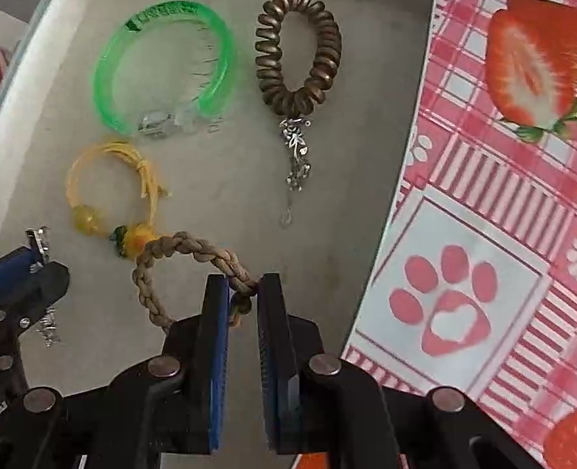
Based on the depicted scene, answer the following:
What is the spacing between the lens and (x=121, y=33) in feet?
0.591

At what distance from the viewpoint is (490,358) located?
0.501 ft

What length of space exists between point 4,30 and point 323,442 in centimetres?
123.5

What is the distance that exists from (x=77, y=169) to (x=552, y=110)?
24.0 centimetres

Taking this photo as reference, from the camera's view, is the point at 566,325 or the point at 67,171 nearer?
the point at 566,325

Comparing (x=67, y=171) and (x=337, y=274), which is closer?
(x=337, y=274)

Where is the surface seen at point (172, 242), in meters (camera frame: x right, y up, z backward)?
(-0.039, -0.003, -0.133)

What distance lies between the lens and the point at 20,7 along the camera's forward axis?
0.896m

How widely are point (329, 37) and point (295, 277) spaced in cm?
10.3

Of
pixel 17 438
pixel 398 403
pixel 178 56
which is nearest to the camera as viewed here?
pixel 17 438

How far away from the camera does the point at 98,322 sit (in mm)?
183

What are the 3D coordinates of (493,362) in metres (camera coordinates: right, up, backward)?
(0.089, -0.057, -0.152)

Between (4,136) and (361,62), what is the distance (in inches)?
7.83

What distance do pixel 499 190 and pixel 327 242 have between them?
0.258ft

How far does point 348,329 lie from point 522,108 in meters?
0.124

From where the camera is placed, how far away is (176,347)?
0.088 metres

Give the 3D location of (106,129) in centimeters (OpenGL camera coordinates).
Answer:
(-9.5, 5.4, -19.1)

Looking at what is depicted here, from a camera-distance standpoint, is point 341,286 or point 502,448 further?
point 341,286

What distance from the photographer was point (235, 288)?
129mm

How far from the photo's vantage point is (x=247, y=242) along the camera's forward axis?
171 millimetres

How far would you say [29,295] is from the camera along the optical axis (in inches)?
5.87

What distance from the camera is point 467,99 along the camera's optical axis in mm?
161

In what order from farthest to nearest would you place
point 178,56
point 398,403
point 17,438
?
point 178,56 > point 398,403 > point 17,438
